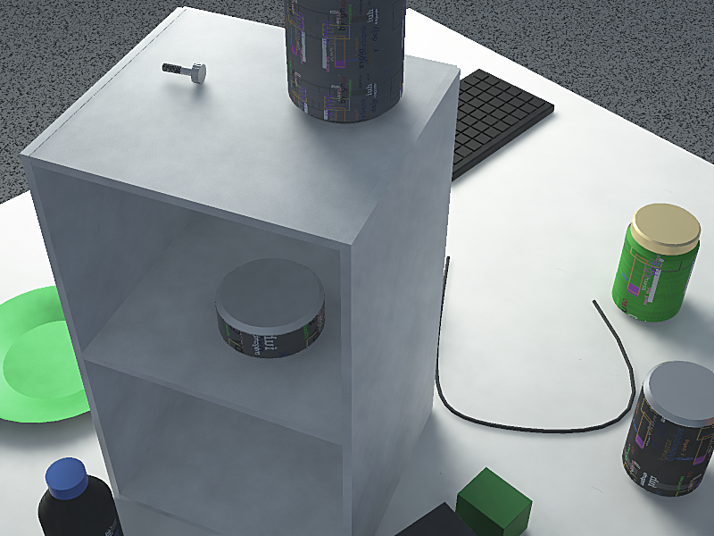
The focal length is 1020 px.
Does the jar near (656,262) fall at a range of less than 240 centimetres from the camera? Yes.
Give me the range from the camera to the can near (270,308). 77.9 centimetres.
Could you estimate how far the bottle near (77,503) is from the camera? 78.3 centimetres.
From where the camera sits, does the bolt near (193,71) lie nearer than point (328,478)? Yes.
